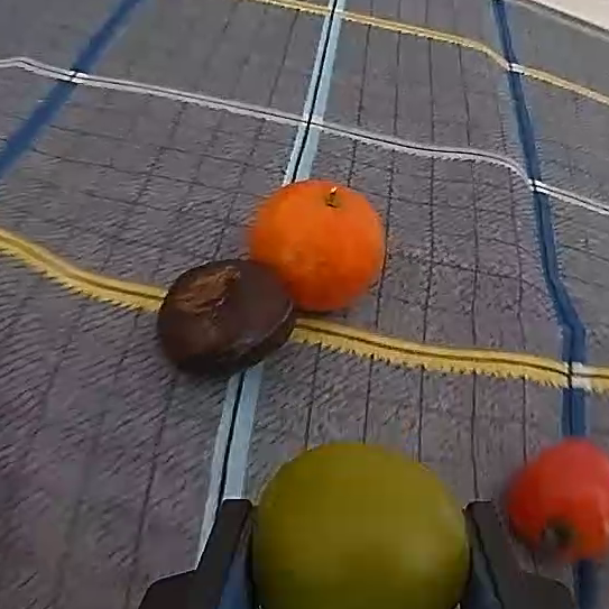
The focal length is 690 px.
Carrying the dark brown fruit at (227,319) to the green round fruit at (361,571) means a horizontal move to the right in the frame.
Horizontal centring requires the red persimmon-like fruit at (569,500) to move toward the left.
Vertical direction in the photo, the green round fruit at (361,571) to the dark brown fruit at (227,319): up.
the depth move for the dark brown fruit at (227,319) to reach the green round fruit at (361,571), relative to the camera, is closer
The vertical direction in the picture that takes the dark brown fruit at (227,319) to the red persimmon-like fruit at (569,500) is down.
Judged by distance to the camera, the red persimmon-like fruit at (569,500) versus the green round fruit at (361,571) is farther.
